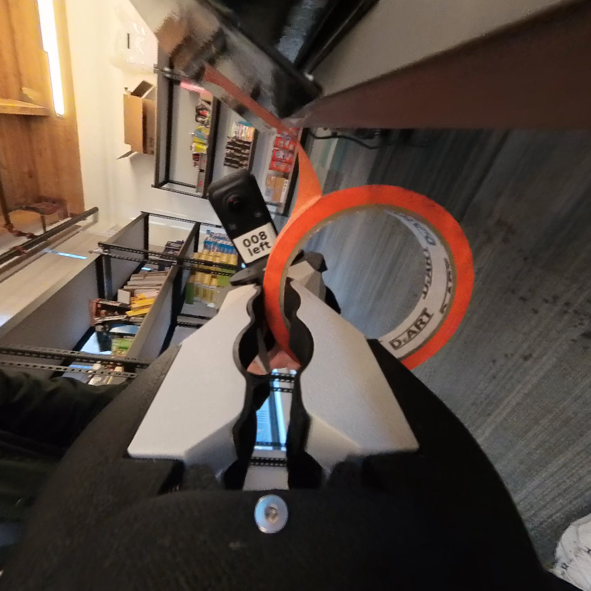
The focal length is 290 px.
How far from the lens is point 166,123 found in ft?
12.379

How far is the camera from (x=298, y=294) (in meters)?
0.121

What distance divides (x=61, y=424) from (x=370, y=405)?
404 millimetres

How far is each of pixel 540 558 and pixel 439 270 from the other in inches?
36.17

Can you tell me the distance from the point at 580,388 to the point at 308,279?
78.5cm

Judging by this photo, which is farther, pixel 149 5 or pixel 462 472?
pixel 149 5

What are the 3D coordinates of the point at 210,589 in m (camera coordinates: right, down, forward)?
(-0.012, 0.042, 0.039)

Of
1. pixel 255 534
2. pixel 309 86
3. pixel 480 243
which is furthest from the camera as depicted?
pixel 480 243

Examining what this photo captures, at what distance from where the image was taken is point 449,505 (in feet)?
0.179

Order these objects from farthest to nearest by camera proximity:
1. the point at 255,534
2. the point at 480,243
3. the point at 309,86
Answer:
the point at 480,243, the point at 309,86, the point at 255,534

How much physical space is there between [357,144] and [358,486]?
2338 millimetres

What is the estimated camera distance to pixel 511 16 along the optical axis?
0.028m

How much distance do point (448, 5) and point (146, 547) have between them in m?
0.084

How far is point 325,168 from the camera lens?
2.751m

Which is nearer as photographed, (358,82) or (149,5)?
(358,82)

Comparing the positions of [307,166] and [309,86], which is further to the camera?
[307,166]

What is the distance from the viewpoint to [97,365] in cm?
129.3

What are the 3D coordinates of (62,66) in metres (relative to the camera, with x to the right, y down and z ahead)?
(-2.752, -2.669, 3.375)

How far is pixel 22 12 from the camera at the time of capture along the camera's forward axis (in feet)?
10.390

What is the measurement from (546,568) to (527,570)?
3.137 feet

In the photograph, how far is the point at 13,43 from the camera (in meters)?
3.236

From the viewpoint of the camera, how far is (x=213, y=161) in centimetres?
398.8

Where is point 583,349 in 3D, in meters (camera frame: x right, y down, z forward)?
(0.616, 0.120, 0.666)
